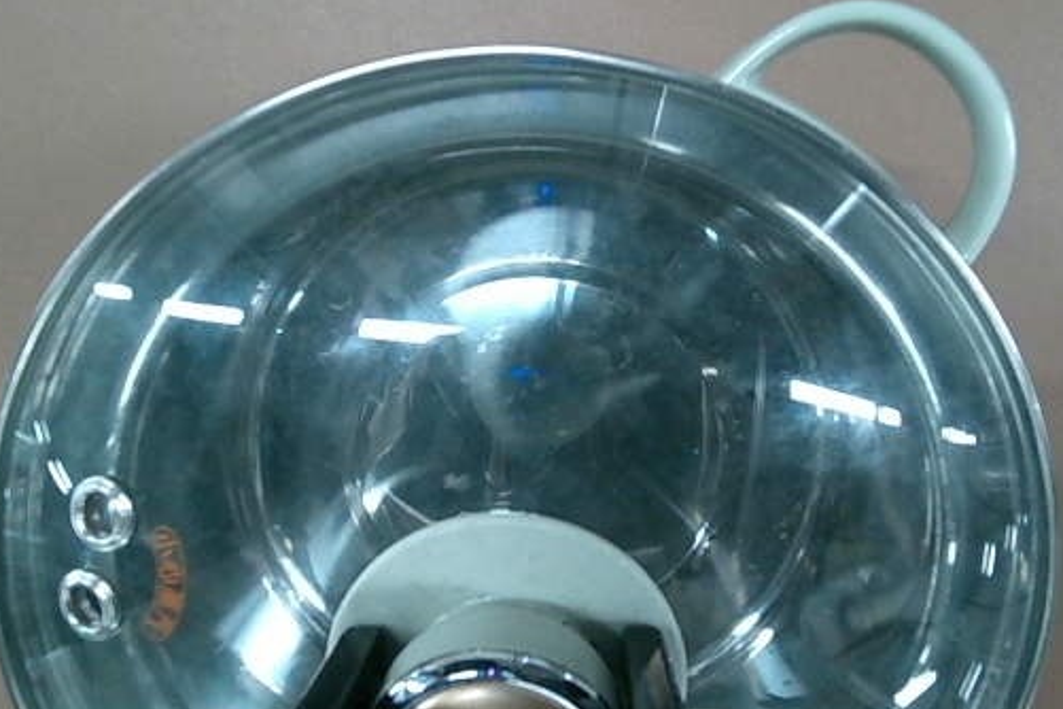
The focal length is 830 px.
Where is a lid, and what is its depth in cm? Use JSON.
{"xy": [595, 294], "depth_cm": 21.6}
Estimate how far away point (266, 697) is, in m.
0.21
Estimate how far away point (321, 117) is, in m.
0.17
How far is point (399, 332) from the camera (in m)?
0.21
